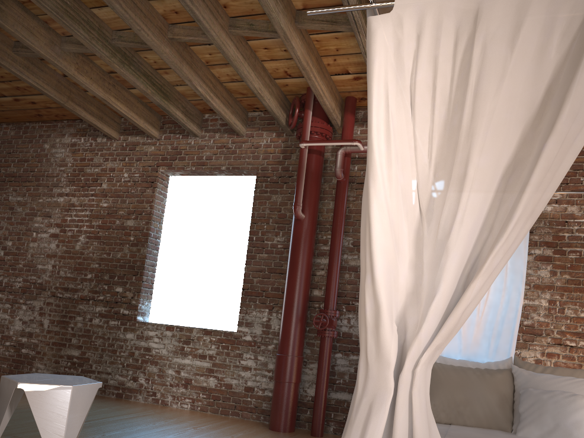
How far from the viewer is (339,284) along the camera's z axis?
17.3 feet

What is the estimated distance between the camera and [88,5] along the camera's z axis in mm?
4595

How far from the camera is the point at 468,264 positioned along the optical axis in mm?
1577

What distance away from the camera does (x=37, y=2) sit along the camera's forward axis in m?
4.19

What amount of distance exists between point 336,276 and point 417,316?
349cm

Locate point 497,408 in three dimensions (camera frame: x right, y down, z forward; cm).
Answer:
(125, 115, 305)

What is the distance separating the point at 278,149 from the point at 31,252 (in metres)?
3.52

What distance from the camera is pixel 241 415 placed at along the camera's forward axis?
5.31 meters

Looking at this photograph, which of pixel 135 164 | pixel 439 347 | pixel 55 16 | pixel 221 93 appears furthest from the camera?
pixel 135 164

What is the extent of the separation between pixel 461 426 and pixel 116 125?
542 cm

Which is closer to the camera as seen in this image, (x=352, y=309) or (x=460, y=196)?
(x=460, y=196)

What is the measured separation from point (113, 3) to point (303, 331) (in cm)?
321

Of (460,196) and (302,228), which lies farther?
(302,228)

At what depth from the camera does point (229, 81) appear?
551 centimetres

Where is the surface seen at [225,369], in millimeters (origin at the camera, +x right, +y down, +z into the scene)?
(-704, 1598, 5487)

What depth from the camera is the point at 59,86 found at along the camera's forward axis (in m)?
5.86

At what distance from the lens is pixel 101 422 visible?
4499mm

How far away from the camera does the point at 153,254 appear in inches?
249

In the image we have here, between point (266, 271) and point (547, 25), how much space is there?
427cm

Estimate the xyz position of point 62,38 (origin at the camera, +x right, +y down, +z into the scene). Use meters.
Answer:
(-2.14, -1.67, 5.12)

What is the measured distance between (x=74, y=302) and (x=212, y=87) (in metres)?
3.12

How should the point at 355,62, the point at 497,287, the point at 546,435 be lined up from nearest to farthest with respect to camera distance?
1. the point at 546,435
2. the point at 497,287
3. the point at 355,62
